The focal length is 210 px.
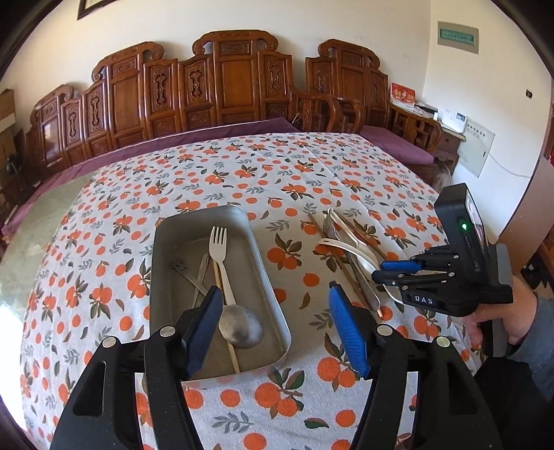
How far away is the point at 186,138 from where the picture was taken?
96.8 cm

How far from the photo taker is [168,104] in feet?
3.196

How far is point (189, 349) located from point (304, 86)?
5.000ft

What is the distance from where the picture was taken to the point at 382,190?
0.440 m

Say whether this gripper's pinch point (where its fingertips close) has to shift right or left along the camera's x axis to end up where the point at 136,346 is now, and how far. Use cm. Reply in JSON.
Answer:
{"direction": "left", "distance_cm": 5.9}

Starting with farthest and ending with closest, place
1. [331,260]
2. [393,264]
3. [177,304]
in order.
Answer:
[331,260] → [393,264] → [177,304]

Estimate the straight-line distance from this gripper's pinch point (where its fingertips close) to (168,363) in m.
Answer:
0.083

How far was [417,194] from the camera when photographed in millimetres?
448

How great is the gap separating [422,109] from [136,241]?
207.1 centimetres

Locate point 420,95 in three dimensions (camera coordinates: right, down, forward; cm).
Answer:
(134.2, -131.5, 132.0)

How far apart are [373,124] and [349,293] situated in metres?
1.581

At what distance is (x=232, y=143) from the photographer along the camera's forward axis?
0.600 meters

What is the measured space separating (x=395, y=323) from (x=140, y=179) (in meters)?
0.598

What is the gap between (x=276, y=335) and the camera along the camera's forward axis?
212 mm

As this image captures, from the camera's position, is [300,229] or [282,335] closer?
[282,335]

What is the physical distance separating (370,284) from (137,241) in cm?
36.4

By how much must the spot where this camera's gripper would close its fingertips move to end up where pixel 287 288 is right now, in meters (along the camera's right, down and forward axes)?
(0.014, 0.031, 0.127)

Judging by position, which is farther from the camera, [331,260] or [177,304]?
[331,260]

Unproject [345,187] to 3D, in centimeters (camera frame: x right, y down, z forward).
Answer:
(14.7, -10.3, 43.3)

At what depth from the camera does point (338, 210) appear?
14.75 inches

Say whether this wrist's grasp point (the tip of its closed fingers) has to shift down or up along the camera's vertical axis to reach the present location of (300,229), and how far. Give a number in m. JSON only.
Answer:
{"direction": "up", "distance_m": 0.044}

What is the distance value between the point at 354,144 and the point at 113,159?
1.181 m

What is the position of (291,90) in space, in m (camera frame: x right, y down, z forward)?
(0.092, -0.907, 1.108)

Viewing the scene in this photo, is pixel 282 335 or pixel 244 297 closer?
pixel 282 335

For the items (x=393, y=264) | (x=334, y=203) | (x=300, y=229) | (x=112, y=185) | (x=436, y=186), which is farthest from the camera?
(x=436, y=186)

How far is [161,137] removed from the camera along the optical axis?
1041mm

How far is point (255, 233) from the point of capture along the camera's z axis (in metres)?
0.323
